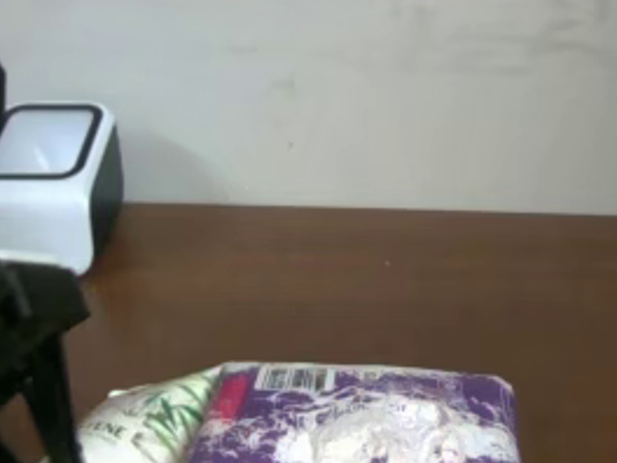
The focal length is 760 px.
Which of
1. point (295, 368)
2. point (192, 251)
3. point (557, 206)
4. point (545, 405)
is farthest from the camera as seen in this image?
point (557, 206)

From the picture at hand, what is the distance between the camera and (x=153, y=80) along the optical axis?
613 mm

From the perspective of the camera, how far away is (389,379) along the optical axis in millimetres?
310

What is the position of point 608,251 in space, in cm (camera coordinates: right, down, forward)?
(22.6, 1.5, 55.6)

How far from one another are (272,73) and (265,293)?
18.6 cm

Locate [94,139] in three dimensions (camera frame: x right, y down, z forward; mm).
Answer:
(-149, -64, 553)

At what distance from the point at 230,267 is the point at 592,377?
0.850ft

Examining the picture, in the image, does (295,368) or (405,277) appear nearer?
(295,368)

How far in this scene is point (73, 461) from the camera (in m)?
0.266

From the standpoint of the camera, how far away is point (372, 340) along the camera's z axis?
0.453 metres

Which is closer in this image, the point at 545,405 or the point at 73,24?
the point at 545,405

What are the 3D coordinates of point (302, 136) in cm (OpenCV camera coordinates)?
(-0.3, -7.4, 61.8)

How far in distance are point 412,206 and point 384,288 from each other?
0.141m

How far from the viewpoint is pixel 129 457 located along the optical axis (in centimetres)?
31.5

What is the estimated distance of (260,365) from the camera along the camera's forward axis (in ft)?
1.086

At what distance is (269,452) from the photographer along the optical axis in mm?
273

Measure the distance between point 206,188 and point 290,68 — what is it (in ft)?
0.409

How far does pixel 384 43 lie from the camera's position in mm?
579

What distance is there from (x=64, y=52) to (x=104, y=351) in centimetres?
27.1

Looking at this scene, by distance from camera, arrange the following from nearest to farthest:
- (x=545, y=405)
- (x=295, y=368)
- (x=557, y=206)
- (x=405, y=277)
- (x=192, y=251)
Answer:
(x=295, y=368)
(x=545, y=405)
(x=405, y=277)
(x=192, y=251)
(x=557, y=206)

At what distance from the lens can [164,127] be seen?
0.628 m

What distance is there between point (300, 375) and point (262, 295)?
0.192 m
